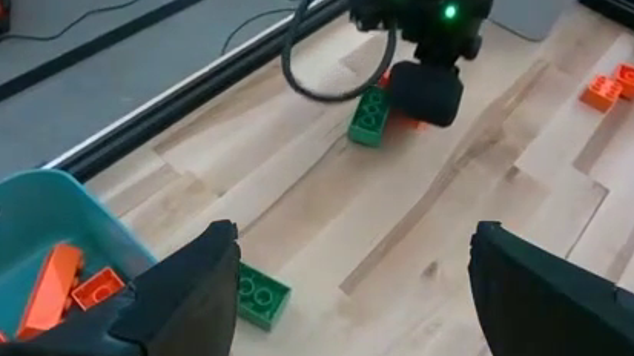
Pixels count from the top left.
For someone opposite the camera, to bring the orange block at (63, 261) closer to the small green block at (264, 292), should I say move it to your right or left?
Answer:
Left.
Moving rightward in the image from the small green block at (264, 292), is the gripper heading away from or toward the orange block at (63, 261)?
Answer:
Away from.
